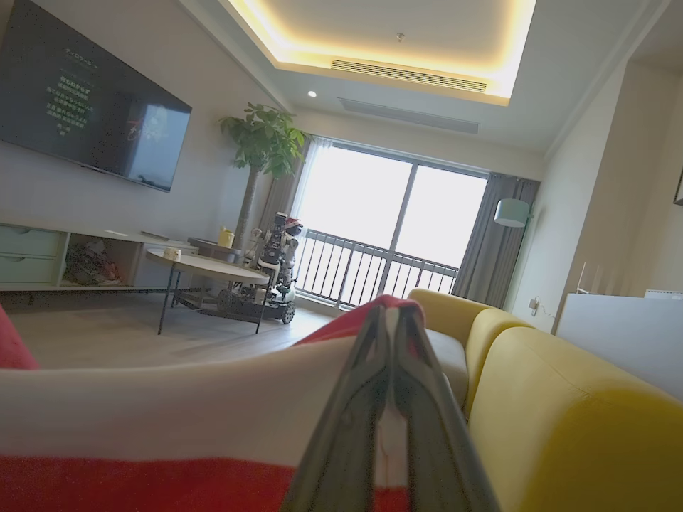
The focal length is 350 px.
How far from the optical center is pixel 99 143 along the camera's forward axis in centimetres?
251.1

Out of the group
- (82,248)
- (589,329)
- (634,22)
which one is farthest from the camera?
(82,248)

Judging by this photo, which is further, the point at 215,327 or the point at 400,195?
the point at 400,195

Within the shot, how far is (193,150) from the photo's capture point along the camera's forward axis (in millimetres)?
3343

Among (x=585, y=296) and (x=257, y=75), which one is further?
(x=257, y=75)

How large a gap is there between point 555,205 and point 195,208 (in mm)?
3131

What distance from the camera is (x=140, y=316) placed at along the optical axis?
8.298ft

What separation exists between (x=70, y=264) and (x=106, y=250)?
301mm

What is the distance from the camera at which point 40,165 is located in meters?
2.30

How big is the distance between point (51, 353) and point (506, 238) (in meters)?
3.76

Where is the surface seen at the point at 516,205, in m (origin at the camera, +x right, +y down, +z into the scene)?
(1.654, -0.489, 3.192)

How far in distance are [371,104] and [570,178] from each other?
2.34 m

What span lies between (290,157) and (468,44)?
1960 millimetres

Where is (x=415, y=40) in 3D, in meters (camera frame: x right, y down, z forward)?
(0.613, -1.768, 2.935)

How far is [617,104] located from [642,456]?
1970 mm

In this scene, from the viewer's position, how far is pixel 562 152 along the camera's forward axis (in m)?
2.90

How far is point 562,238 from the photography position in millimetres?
2053

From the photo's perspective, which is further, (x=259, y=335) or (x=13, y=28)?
(x=259, y=335)

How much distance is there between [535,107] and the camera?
291.0 cm

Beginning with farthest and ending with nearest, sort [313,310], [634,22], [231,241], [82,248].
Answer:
[313,310]
[231,241]
[82,248]
[634,22]

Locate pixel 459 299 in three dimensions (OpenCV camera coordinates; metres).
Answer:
(1.017, 0.377, 2.919)

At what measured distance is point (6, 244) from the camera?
1.91 metres

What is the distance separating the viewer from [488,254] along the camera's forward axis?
3740 mm
